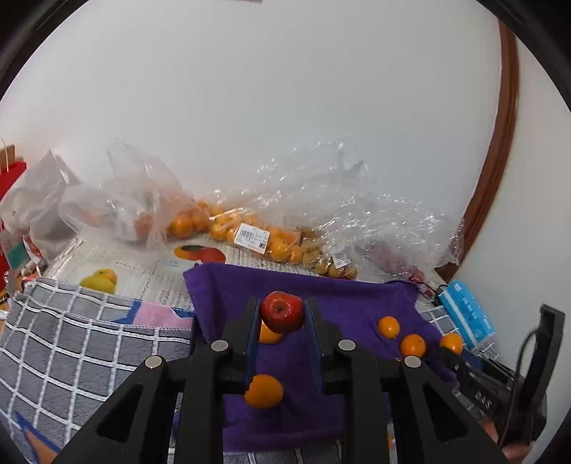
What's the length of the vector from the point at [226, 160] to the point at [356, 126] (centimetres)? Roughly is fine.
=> I get 26cm.
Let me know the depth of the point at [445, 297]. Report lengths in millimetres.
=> Maybe 379mm.
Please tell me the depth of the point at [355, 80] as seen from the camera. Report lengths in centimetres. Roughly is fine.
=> 32cm or so.
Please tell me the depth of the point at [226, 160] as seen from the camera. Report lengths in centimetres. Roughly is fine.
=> It's about 38cm away.
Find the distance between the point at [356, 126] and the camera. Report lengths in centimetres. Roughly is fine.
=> I'd estimate 37cm.
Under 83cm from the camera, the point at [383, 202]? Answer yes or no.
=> Yes
